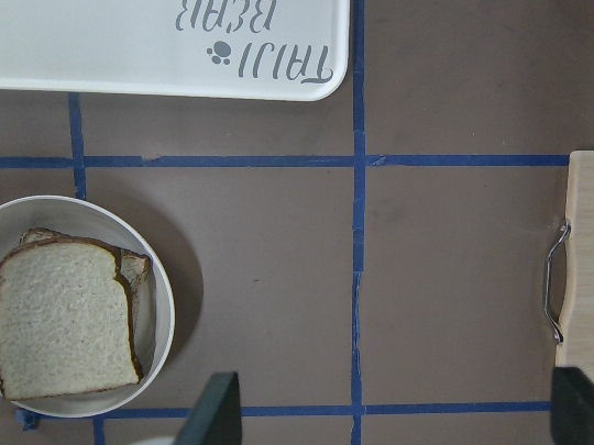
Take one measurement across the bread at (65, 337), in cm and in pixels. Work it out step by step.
Actual span: about 13.1 cm
Edge pixels: (54, 237), (72, 392)
Apparent span = sqrt((72 - 54)^2 + (392 - 237)^2) = 156 px
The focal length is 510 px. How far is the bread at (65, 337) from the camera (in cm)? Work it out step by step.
Depth = focal length * actual span / apparent span = 510 * 13.1 / 156 = 42.8 cm
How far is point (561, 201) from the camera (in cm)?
46.2
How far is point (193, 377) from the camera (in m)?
0.475
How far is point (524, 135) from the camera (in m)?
0.452
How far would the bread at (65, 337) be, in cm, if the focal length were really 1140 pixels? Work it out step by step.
Depth = focal length * actual span / apparent span = 1140 * 13.1 / 156 = 95.7 cm
